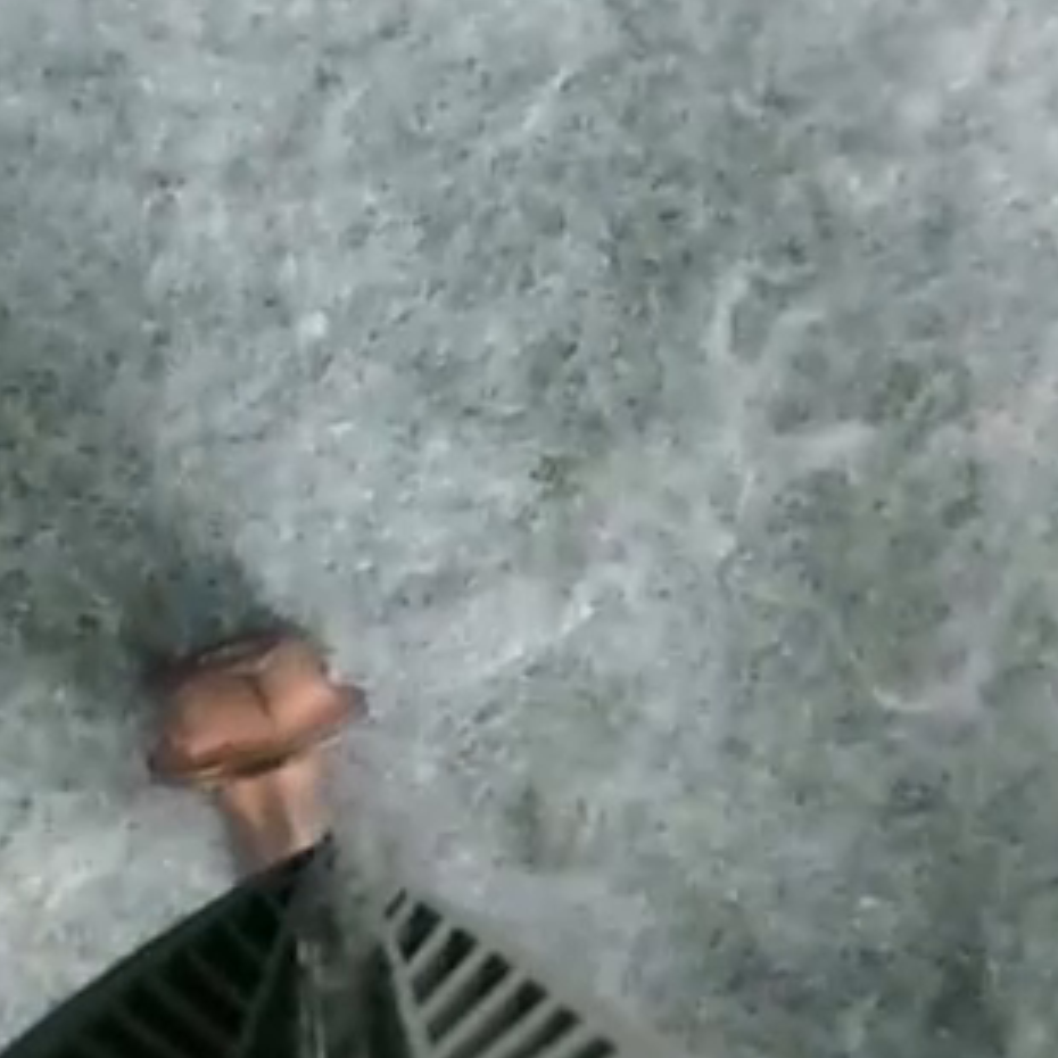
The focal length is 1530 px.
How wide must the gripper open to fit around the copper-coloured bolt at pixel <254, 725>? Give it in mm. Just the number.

20

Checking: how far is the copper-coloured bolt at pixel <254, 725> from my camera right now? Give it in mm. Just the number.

141

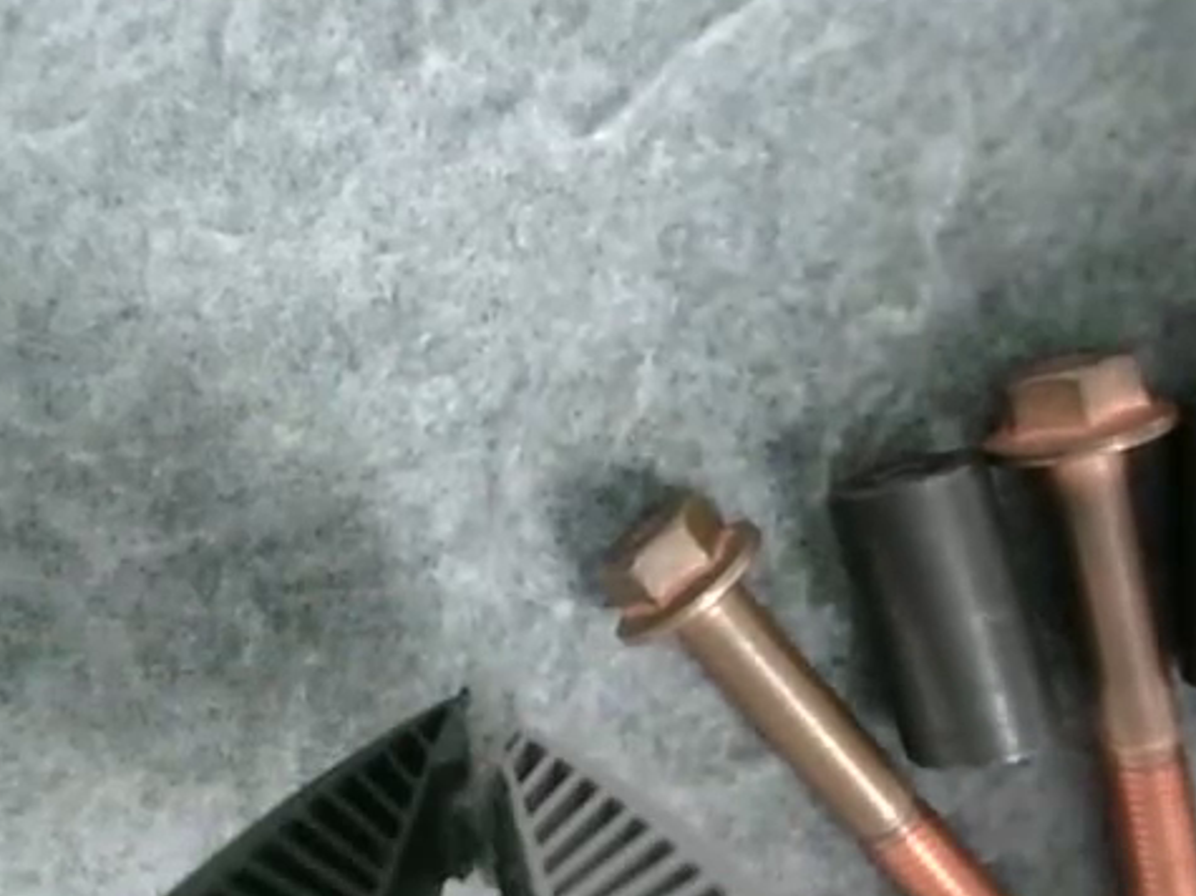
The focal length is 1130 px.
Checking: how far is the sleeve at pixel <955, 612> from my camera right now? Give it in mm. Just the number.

128

